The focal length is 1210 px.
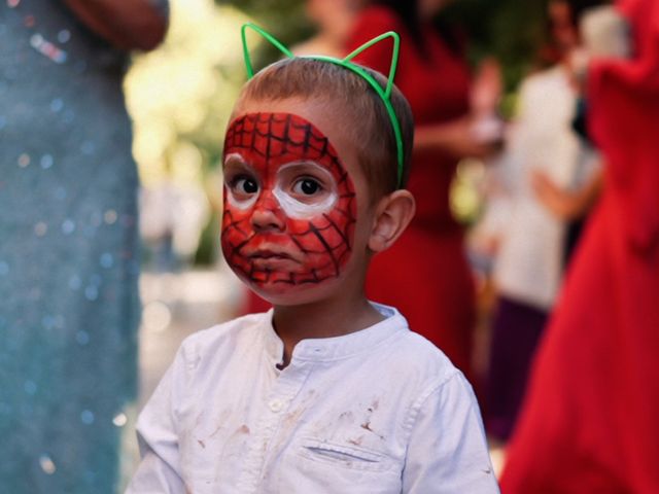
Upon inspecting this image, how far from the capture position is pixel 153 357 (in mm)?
8398

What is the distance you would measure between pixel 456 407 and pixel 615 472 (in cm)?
208

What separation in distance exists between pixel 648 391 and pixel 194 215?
1102 centimetres

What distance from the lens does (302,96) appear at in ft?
6.17

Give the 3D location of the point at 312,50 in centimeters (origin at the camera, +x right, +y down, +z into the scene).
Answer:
(-6, -68, 420)

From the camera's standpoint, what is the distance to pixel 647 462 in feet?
12.1

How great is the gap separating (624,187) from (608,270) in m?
0.27

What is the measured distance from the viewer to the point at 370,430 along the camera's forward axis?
1863 mm

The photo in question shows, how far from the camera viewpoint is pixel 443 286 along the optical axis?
423 centimetres

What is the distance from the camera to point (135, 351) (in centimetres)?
290

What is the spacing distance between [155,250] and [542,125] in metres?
7.11

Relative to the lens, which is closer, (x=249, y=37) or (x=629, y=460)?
(x=629, y=460)

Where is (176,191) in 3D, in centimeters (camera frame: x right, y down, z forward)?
(-165, -59, 1308)

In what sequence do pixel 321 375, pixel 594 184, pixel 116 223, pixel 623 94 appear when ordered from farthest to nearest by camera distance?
pixel 594 184
pixel 623 94
pixel 116 223
pixel 321 375

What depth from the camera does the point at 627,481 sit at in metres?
3.74

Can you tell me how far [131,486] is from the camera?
2.07 m

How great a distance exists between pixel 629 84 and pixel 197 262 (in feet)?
53.4

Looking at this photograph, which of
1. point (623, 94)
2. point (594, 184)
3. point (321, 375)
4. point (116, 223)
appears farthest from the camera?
point (594, 184)

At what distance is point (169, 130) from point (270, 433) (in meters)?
15.0

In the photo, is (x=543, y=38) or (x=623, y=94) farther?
(x=543, y=38)

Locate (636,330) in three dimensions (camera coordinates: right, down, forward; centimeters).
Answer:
(95, 26, 373)

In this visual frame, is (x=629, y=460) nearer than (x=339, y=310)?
No

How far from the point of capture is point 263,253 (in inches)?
73.3
